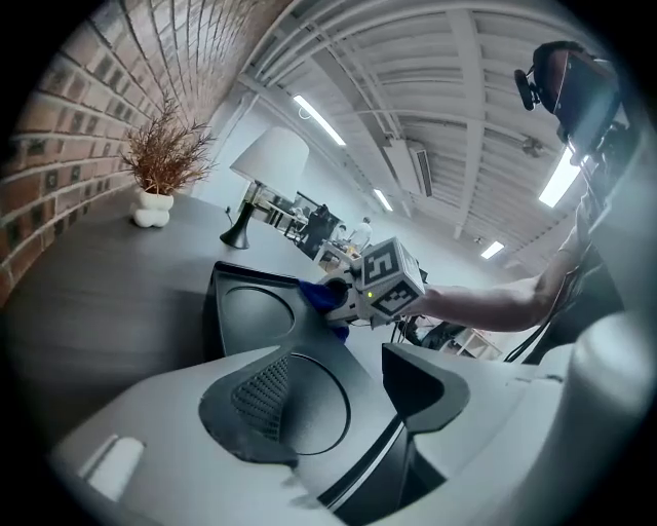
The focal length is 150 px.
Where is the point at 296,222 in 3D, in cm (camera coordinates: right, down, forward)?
(-85.7, -101.2, 354.9)

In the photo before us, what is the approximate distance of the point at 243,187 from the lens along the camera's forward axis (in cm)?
286.4

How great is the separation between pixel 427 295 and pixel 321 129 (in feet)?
12.25

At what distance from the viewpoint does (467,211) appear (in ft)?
8.42

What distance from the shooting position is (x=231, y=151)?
2.31m

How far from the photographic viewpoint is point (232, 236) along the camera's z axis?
16.57 inches

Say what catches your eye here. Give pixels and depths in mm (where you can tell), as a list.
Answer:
- tray [246,307]
- cloth [323,297]: 262 mm

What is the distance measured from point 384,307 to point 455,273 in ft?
16.14

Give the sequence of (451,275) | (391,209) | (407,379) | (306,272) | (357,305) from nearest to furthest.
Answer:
(407,379), (357,305), (306,272), (451,275), (391,209)

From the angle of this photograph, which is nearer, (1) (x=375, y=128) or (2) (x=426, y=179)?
(1) (x=375, y=128)

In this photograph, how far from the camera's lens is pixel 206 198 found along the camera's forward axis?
8.154 ft

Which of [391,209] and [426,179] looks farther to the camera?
[391,209]

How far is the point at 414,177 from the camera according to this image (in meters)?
2.57

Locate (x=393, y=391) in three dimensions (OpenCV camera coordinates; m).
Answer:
(0.035, 0.072, 0.070)

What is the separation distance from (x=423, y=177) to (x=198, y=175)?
10.604ft

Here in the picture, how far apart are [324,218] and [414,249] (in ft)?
10.39

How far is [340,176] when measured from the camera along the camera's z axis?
405.1 centimetres

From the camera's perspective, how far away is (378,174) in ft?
11.23
